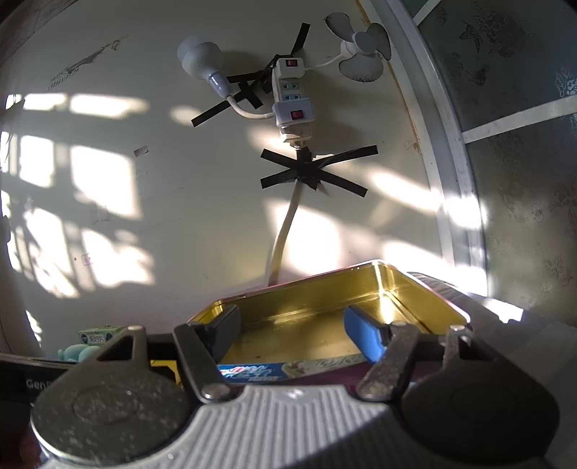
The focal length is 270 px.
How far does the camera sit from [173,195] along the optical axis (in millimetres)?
465

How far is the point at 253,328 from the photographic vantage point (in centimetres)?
46.3

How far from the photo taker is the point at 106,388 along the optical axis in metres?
0.047

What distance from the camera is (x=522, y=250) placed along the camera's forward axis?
0.339 metres

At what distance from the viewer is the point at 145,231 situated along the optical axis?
1.530 ft

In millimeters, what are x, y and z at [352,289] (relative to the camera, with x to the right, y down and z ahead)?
(101, 72, 461)

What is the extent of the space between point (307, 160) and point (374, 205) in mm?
155

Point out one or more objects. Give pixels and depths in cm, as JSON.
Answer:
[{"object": "box", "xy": [252, 373], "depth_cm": 24.4}, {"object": "tin", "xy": [361, 278], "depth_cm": 45.6}, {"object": "taped power strip", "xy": [292, 105], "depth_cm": 40.3}]

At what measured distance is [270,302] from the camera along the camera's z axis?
472 mm

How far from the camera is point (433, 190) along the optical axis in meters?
0.498

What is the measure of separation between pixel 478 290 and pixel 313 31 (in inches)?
26.35

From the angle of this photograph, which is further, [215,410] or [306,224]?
[306,224]

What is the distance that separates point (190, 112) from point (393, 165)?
1.381 ft

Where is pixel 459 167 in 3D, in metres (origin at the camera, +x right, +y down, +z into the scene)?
(0.325, -0.160, 0.441)

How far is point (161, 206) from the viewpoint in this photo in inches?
18.30

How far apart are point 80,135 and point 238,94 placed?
0.384 meters

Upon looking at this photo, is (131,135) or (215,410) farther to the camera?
(131,135)
